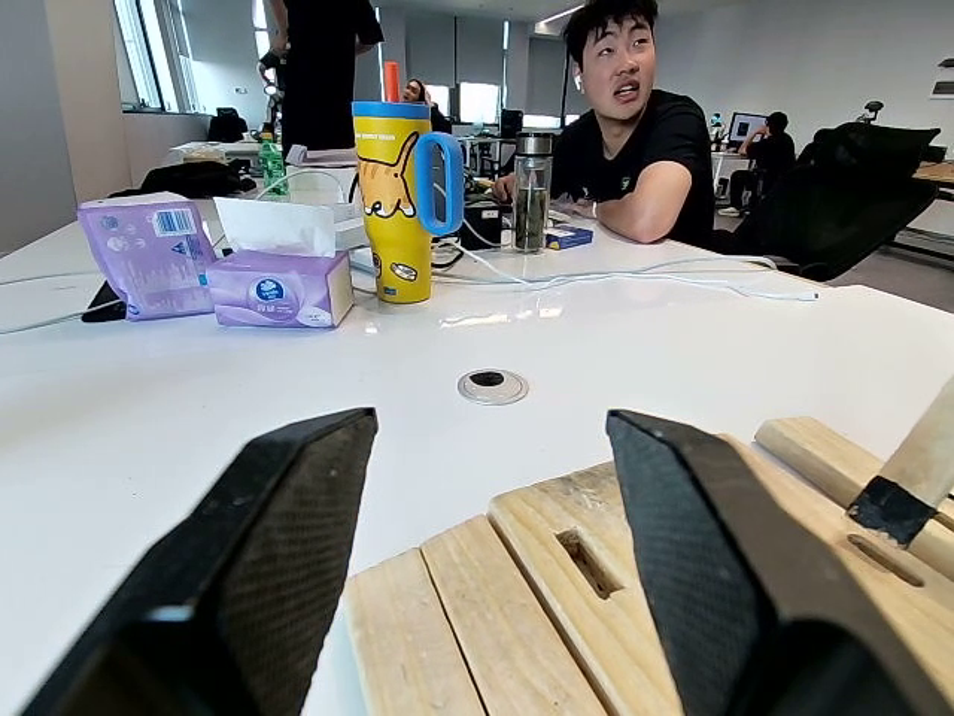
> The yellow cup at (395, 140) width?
112 millimetres
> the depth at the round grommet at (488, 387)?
363 millimetres
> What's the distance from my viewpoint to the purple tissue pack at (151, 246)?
439 millimetres
